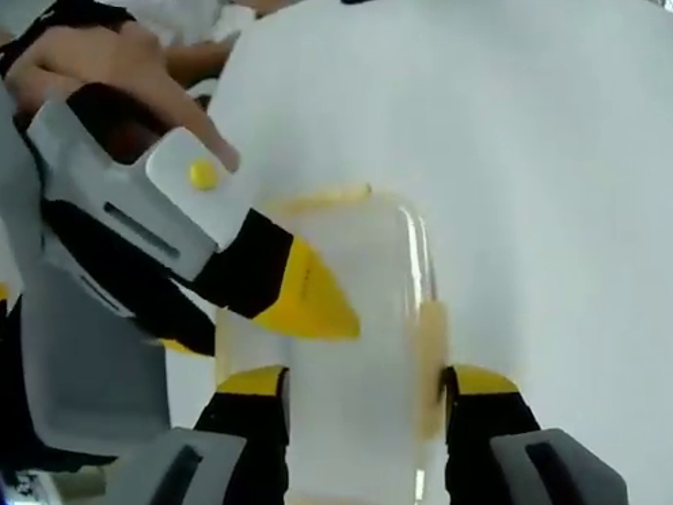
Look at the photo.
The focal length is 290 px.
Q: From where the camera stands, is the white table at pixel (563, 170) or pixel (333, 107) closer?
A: The white table at pixel (563, 170)
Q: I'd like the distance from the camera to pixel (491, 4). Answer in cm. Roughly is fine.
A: 23 centimeters
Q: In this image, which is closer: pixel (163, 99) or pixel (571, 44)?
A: Pixel (163, 99)
